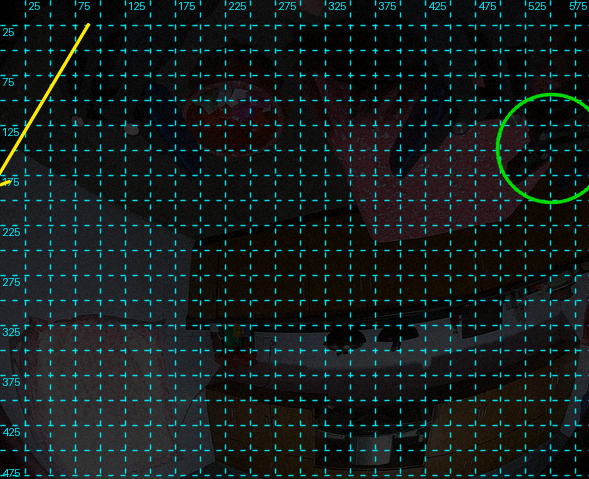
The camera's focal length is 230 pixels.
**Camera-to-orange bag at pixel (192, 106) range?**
0.48 m

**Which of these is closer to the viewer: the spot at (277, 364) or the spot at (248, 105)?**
the spot at (248, 105)

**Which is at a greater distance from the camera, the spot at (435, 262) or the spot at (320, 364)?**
the spot at (320, 364)

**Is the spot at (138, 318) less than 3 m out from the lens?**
yes

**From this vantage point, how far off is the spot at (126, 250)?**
1.37 m

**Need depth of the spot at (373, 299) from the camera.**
1.30 m

